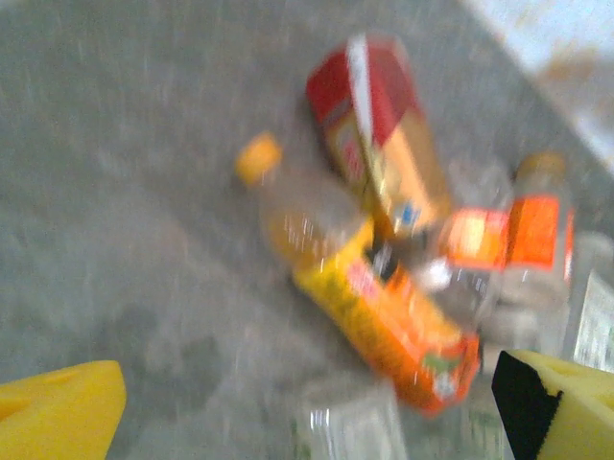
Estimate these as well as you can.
Which is farther away in this picture, the spot at pixel column 390, row 413 or the spot at pixel column 453, row 299? Format: JSON
Answer:
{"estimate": "spot at pixel column 453, row 299"}
Depth of the spot at pixel column 342, row 153 minus depth of the spot at pixel column 213, row 386? Answer in centimeters. Format: JSON
Answer:
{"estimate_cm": 4.4}
Camera-to-spot at pixel column 316, row 382 range? Answer in centimeters. Format: JSON
Answer:
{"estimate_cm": 25.7}
